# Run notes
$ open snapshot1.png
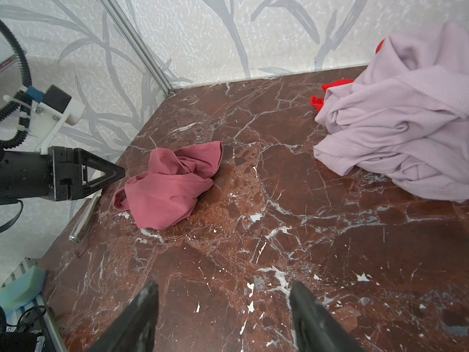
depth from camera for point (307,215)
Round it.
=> Approx. 31 centimeters.
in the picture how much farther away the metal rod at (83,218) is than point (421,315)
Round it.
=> Approx. 29 centimeters.
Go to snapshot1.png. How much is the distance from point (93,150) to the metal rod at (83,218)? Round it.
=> Approx. 27 centimeters.
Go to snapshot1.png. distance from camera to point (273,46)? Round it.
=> Approx. 53 centimeters.
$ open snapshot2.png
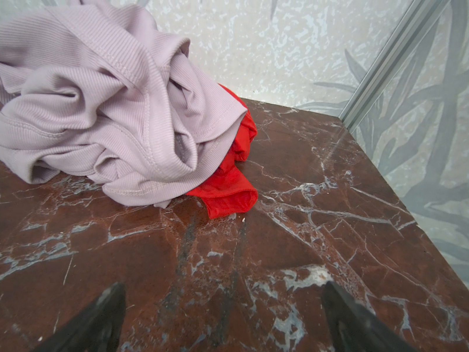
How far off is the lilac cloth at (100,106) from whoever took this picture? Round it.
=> Approx. 14 centimeters.
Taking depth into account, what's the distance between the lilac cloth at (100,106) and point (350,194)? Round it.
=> Approx. 31 centimeters.
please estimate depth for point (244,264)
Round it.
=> Approx. 18 centimeters.
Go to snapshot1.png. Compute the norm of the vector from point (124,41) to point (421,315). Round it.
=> Approx. 95 centimeters.
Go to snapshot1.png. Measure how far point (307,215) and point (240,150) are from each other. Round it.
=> Approx. 20 centimeters.
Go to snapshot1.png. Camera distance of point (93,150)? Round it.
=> Approx. 66 centimeters.
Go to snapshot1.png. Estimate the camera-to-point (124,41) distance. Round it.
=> Approx. 68 centimeters.
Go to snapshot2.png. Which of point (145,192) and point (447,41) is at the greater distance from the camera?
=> Point (447,41).
